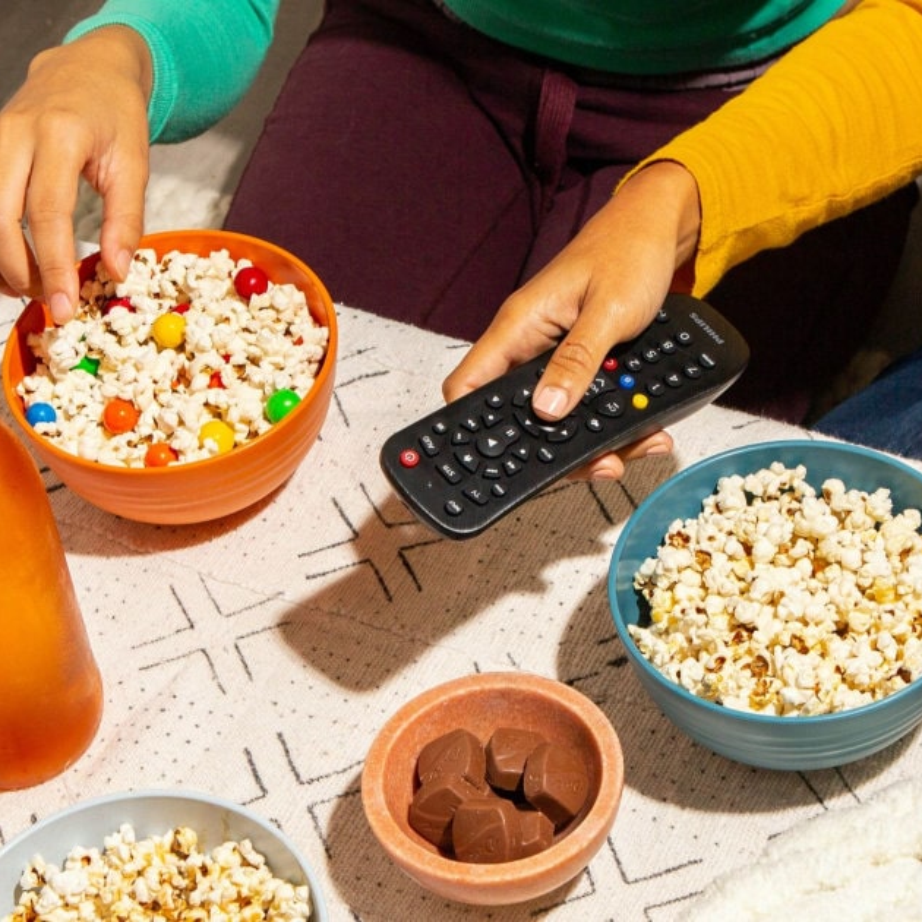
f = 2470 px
[INFO] breadth of the remote control: 5 centimeters
[INFO] the blue bowl of popcorn @ column 798, row 600 depth estimate: 97 centimeters
[INFO] the remote control @ column 542, row 451 / the blue ceramic bowl @ column 792, row 729 distance: 16 centimeters
